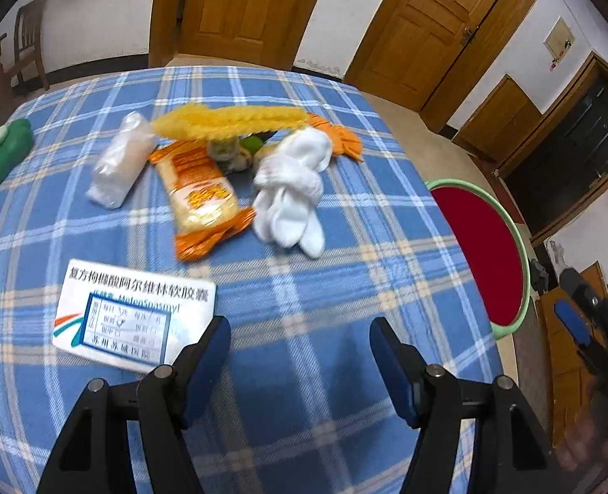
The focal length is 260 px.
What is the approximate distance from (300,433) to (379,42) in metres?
2.09

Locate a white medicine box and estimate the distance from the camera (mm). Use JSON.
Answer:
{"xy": [133, 311], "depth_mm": 108}

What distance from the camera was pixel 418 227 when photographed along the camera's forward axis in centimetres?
21.2

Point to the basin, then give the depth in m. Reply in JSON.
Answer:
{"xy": [483, 246], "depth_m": 0.378}

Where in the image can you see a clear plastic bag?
(122, 158)

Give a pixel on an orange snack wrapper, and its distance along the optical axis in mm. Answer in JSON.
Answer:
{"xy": [201, 196], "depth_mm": 135}

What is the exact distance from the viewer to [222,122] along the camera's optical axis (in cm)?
11.3

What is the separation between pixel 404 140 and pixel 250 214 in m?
1.70

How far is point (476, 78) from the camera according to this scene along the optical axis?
130.0 centimetres

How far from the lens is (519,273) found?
300mm

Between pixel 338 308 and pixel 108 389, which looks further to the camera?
pixel 338 308

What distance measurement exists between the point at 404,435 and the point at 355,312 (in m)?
0.09

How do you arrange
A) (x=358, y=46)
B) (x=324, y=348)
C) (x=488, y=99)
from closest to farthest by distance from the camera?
(x=324, y=348), (x=358, y=46), (x=488, y=99)

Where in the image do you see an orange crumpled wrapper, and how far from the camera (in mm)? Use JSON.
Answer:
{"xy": [344, 140], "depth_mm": 220}

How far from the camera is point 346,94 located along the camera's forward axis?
0.32 meters

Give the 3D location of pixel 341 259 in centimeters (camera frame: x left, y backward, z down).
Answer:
(-2.5, -17.0, 0.8)

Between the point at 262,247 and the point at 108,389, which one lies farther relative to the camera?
the point at 262,247

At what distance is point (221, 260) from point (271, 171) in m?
0.06

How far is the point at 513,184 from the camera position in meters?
1.97

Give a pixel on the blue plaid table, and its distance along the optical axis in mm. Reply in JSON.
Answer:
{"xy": [307, 294], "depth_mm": 150}

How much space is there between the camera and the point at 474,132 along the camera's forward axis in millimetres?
1780

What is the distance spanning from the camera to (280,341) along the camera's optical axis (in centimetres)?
13.1

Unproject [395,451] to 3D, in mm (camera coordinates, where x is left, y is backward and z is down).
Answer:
(-56, -111, 124)
